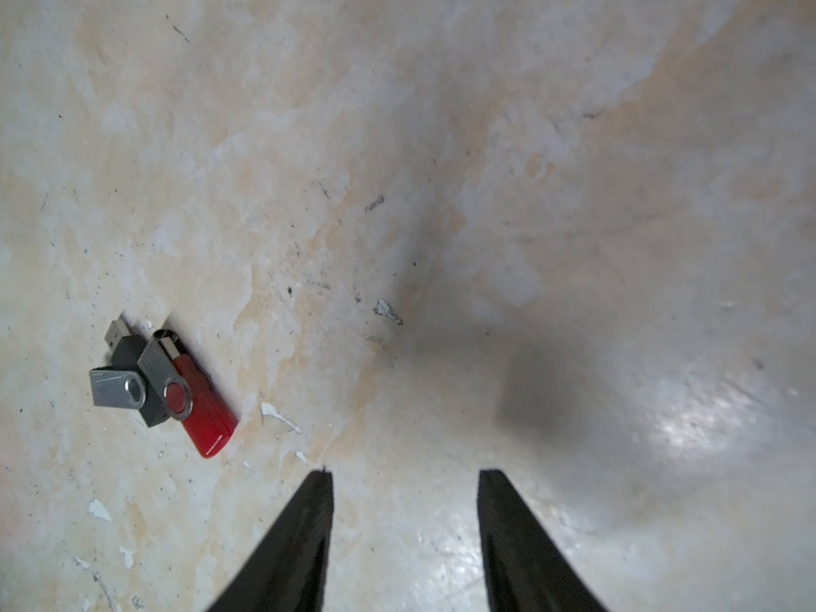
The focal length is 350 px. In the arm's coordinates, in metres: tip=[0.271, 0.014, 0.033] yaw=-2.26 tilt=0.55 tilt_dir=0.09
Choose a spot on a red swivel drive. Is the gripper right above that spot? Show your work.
Red swivel drive: pixel (163, 384)
Where the gripper would land: (421, 444)
Gap right in the picture ≈ -0.112 m
Gap up in the picture ≈ 0.009 m
Picture right, in the arm's axes = (cos(yaw), sin(yaw)) = (cos(-2.26), sin(-2.26)) = (-0.636, -0.772)
Picture up, in the arm's axes = (-sin(yaw), cos(yaw)) = (0.772, -0.636)
Move = gap right × picture right + gap up × picture up = -0.112 × (-0.636, -0.772) + 0.009 × (0.772, -0.636) = (0.078, 0.081) m
New position = tip + move = (0.271, 0.014) + (0.078, 0.081) = (0.349, 0.095) m
Length of the move = √(0.078² + 0.081²) = 0.112 m
Lined up (within 0.02 m)? 0.112 ≥ 0.02, so no
